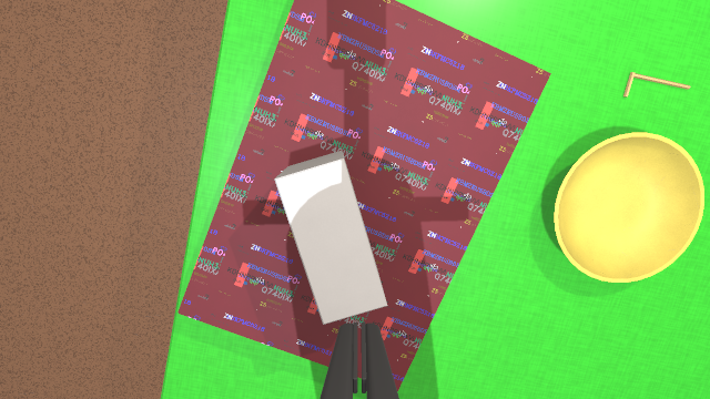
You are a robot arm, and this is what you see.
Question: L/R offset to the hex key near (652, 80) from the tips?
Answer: right 21.3 cm

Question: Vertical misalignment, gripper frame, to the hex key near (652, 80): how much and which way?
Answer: up 2.9 cm

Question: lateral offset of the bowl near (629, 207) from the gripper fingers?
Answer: right 20.6 cm

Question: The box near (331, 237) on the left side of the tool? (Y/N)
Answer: Y

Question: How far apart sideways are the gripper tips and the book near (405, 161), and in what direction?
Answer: right 3.1 cm

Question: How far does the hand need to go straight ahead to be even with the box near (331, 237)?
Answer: 9.0 cm

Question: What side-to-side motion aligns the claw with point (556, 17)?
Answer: right 13.9 cm

